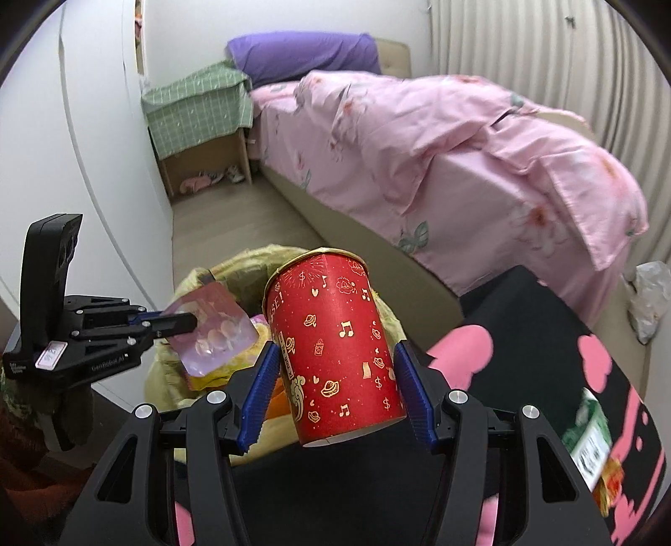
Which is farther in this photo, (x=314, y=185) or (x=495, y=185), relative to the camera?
(x=314, y=185)

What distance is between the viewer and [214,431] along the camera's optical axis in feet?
0.20

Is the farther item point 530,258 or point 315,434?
point 530,258

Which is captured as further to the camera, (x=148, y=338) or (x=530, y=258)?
(x=530, y=258)

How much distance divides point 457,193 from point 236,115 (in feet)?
4.42

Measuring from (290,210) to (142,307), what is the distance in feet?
3.99

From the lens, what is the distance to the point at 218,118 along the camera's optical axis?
117.2 centimetres

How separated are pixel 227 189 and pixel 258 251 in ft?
5.10

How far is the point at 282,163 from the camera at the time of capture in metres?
1.18

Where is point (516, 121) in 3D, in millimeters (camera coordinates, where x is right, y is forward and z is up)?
(332, 319, 296)

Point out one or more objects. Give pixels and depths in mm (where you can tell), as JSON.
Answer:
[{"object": "red paper cup", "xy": [336, 335], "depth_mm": 105}, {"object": "pink packet", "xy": [214, 335], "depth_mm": 208}, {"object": "black table", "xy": [524, 335], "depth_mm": 214}, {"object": "bin", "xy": [250, 259], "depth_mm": 302}, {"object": "green wrapper", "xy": [586, 428]}]

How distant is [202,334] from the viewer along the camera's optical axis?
0.20m

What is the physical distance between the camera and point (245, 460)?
0.14 meters

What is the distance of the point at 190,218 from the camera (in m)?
1.36

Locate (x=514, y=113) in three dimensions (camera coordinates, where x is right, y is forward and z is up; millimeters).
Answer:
(360, 343, 342)

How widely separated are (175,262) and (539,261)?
1.35 meters

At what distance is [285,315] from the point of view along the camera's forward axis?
11.6 cm

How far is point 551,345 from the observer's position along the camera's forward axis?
204 millimetres
